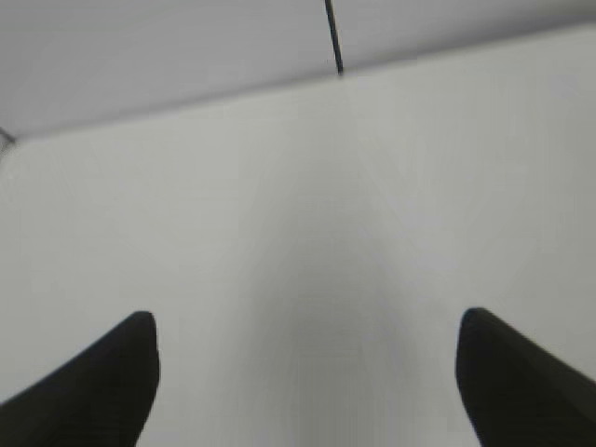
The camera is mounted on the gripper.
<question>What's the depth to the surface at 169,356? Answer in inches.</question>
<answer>14.8</answer>
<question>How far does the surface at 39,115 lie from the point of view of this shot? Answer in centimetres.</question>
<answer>52.9</answer>
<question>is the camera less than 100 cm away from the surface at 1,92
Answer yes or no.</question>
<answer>yes</answer>
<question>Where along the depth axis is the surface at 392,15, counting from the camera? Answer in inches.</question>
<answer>17.9</answer>
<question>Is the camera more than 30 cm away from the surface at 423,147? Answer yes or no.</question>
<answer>yes</answer>
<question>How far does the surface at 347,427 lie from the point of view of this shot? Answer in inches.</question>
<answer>12.6</answer>
